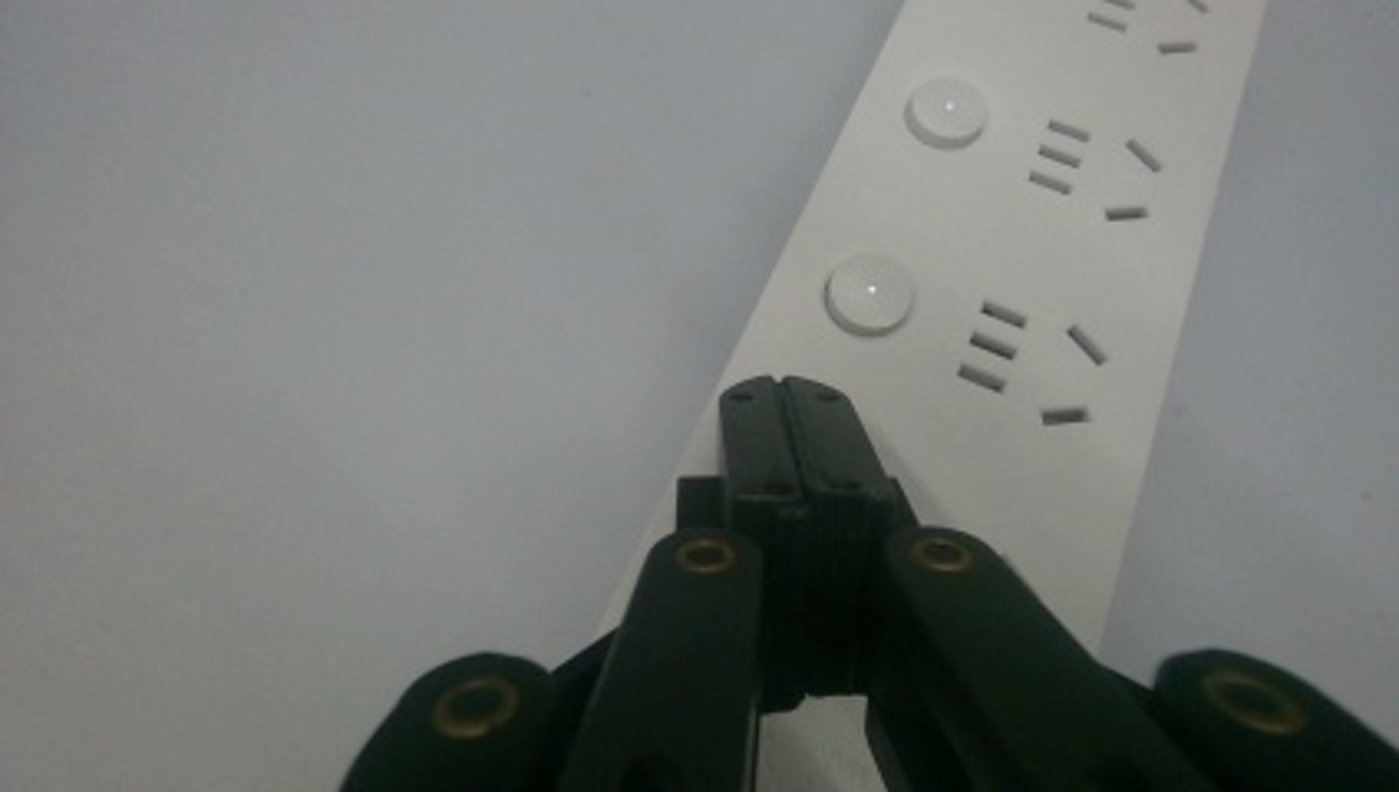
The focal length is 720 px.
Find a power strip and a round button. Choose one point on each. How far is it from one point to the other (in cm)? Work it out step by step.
Power strip: pixel (978, 288), depth ~ 12.0 cm
Round button: pixel (945, 110), depth ~ 13.0 cm
Gap in the image plane ~ 3.4 cm
Depth gap = 13.0 - 12.0 = 1.0 cm
Distance = sqrt(gap in the image plane**2 + depth gap**2) = sqrt(3.4**2 + 1.0**2) = 3.5 cm
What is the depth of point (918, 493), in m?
0.105
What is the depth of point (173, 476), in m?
0.141
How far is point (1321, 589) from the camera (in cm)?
13.5
